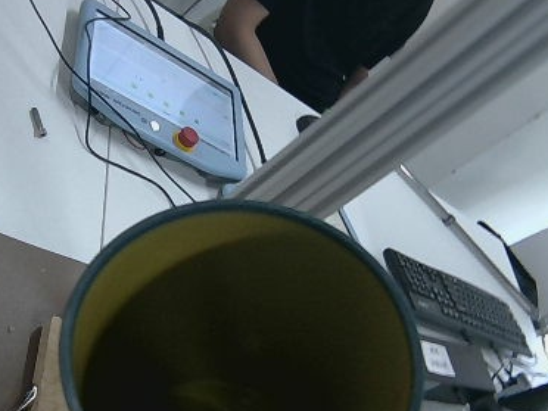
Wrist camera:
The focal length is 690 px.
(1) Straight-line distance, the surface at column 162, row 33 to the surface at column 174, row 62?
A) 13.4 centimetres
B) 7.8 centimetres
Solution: B
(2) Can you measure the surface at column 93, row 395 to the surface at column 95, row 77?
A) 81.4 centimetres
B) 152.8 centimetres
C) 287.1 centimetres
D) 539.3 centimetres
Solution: A
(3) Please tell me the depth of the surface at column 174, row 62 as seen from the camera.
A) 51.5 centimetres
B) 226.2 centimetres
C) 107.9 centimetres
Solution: C
